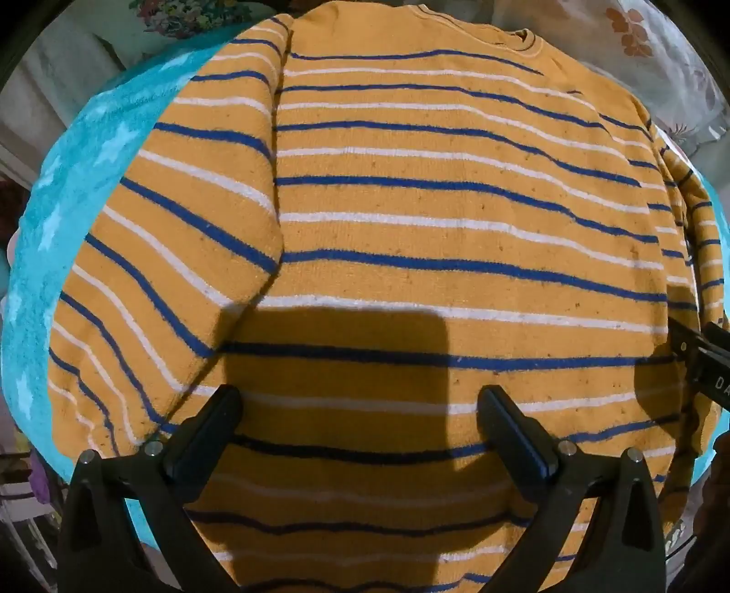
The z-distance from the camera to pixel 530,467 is 6.2 cm.
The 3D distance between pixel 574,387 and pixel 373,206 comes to 12.9 cm.
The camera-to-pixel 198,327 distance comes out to 10.8 cm.
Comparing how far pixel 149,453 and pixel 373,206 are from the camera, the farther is pixel 373,206.
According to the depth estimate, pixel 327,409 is 10.6 cm from the camera.
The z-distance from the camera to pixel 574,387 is 10.3 cm.
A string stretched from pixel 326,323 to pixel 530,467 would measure 9.1 cm.
